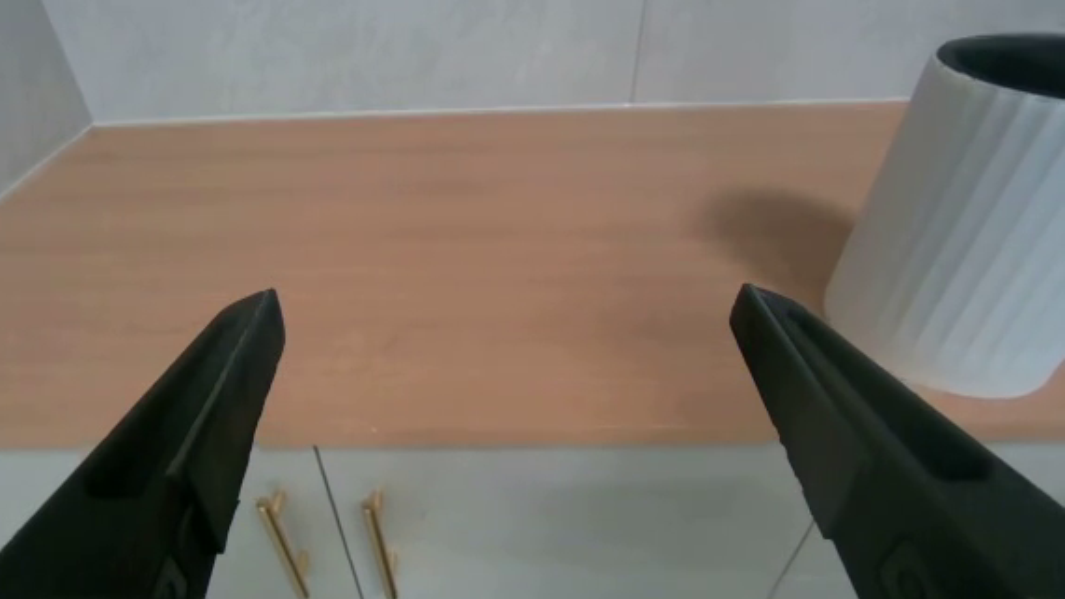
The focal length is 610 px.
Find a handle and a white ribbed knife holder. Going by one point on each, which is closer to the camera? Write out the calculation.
Handle: pixel (295, 560), depth: about 53.3 cm
White ribbed knife holder: pixel (946, 288), depth: about 38.6 cm
Depths: 38.6 < 53.3
Closer to the camera: white ribbed knife holder
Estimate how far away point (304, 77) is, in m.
0.84
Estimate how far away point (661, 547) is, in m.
0.53
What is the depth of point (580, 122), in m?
0.83
